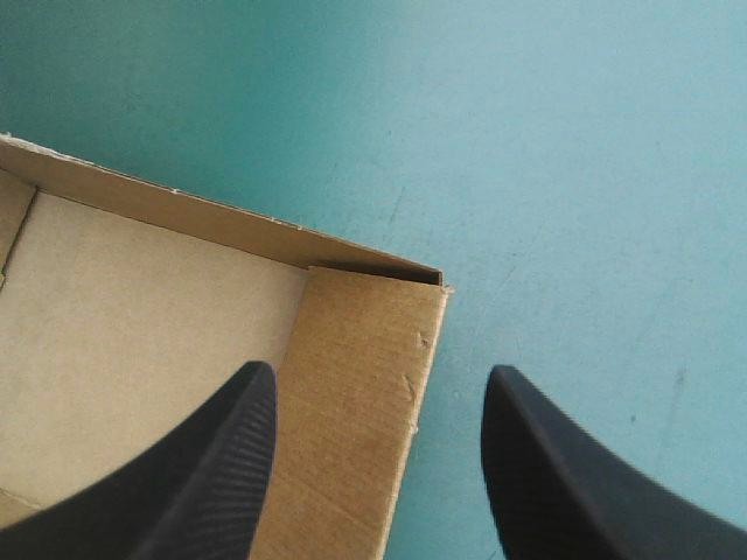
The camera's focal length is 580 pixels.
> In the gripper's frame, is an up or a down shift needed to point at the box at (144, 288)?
It's down in the gripper's frame.
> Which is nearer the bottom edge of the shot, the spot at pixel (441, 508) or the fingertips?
The spot at pixel (441, 508) is closer to the bottom edge than the fingertips.
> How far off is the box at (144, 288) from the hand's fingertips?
About 27.3 cm straight-line.
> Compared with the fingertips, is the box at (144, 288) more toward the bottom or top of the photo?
The box at (144, 288) is nearer the top of the photo than the fingertips.
